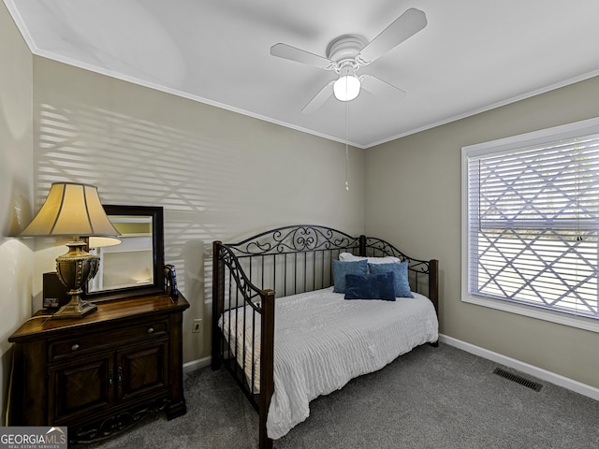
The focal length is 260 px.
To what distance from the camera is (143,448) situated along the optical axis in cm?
153

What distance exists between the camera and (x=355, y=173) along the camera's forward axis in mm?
3715

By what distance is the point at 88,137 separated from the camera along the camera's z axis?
190 centimetres

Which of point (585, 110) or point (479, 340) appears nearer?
point (585, 110)

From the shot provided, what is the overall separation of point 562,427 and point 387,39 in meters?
2.63

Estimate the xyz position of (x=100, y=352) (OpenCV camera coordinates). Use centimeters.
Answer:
(-117, 75, 153)

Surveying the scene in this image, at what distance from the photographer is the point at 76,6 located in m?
1.39

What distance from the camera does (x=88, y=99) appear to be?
1.90 metres

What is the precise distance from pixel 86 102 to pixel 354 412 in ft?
9.69

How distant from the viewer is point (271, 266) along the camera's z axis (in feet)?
9.35

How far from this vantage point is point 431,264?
283 cm

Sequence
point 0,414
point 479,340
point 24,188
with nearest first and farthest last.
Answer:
1. point 0,414
2. point 24,188
3. point 479,340

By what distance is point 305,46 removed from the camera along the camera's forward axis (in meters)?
1.69

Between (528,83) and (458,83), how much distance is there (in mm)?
565

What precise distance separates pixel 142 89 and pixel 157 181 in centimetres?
75

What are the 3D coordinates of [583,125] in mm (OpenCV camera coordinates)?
(2207, -767, 2018)

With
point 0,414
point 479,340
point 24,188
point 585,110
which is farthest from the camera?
point 479,340

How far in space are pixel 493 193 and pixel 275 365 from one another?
2.53 metres

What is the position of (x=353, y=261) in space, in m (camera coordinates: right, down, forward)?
(0.62, 0.43, 2.99)

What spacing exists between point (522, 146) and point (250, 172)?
2542mm

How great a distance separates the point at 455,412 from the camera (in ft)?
6.01

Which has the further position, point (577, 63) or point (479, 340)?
point (479, 340)

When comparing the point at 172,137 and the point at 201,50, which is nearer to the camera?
the point at 201,50
